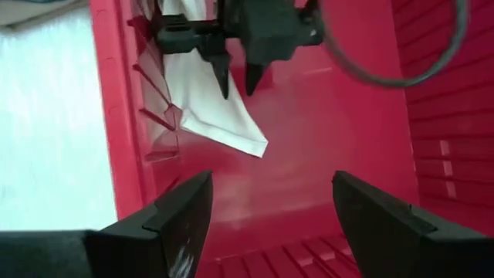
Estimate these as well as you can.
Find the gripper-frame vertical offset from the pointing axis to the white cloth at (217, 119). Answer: down by 4 centimeters
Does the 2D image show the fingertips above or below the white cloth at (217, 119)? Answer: below
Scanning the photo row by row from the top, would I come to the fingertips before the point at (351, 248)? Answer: yes
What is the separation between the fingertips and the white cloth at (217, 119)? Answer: 25 centimeters
